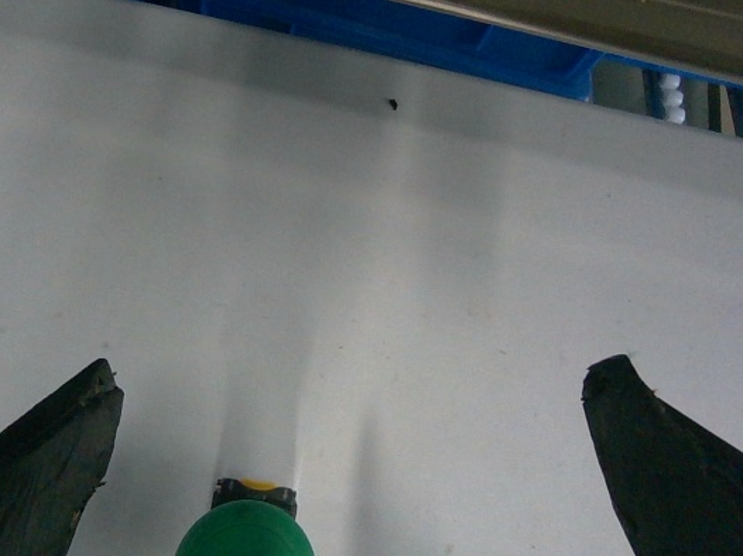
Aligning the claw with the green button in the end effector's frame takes two centimetres to the left and seven centimetres down.
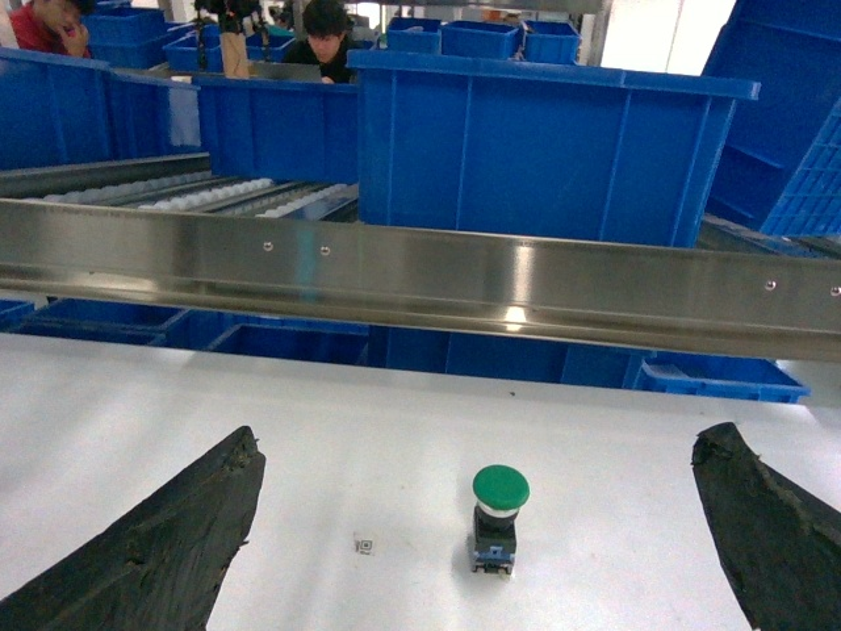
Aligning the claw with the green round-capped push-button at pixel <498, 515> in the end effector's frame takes three centimetres to the right and twenty-two centimetres down.
